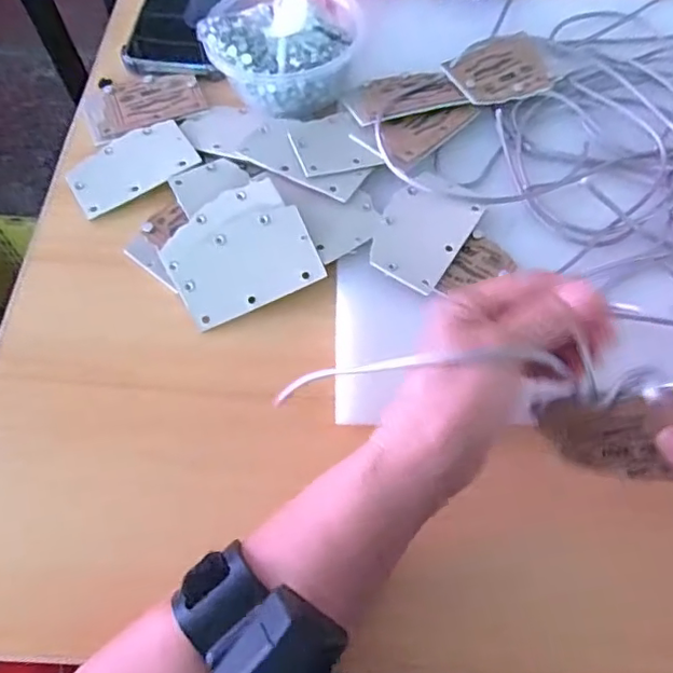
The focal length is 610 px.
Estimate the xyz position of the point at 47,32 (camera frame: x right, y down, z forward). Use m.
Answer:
(-0.404, -0.425, 0.894)

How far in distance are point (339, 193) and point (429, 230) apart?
0.210ft

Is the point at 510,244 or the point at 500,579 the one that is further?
the point at 510,244

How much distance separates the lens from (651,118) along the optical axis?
0.42 metres

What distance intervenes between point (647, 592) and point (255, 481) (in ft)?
0.70

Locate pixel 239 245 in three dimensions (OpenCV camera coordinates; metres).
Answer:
(-0.059, -0.056, 0.381)

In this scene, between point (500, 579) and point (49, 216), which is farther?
point (49, 216)

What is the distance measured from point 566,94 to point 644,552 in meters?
0.32

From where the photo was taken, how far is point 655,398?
0.837 ft

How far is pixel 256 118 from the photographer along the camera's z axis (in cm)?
44.6

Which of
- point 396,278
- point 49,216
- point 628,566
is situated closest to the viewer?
point 628,566

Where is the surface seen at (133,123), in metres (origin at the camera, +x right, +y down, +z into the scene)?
(-0.146, -0.153, 0.453)

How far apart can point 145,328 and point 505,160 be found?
26.2 centimetres

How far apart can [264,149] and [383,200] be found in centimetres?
8.8

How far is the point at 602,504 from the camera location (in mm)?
302

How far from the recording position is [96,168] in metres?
0.43

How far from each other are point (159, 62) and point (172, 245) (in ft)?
0.60

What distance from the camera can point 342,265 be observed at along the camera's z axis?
1.261ft

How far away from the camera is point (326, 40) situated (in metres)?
0.42

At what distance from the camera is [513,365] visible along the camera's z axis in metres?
0.27

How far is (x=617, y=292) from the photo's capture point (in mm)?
371

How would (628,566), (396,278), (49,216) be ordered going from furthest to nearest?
(49,216) → (396,278) → (628,566)
